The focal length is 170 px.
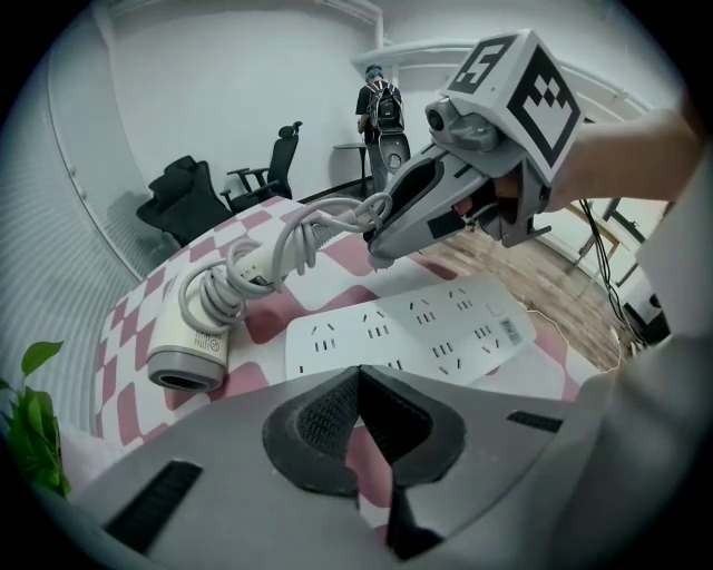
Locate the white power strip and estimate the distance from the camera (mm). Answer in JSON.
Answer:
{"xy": [412, 335], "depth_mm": 123}

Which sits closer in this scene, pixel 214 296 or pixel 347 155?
pixel 214 296

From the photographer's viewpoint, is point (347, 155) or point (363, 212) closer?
point (363, 212)

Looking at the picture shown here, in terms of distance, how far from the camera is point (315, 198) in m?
2.33

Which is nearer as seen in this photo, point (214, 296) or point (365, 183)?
point (214, 296)

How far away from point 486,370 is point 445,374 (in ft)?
0.12

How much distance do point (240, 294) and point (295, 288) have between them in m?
0.08

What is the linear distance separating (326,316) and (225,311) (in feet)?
0.29

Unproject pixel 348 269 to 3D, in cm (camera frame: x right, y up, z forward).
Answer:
(-0.9, 1.8, 21.3)

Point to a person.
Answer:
(363, 101)

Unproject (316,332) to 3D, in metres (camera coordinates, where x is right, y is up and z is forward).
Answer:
(-0.031, -0.039, 0.131)

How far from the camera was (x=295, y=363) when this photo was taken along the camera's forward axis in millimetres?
114

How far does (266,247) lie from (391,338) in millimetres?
122

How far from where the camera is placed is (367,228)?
142 millimetres

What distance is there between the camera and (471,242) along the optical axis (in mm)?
1477

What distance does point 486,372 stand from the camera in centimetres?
9.8

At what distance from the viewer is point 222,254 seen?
260 millimetres

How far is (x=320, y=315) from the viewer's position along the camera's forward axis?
0.14 metres

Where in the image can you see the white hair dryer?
[191, 335]

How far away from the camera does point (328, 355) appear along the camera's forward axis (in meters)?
0.12
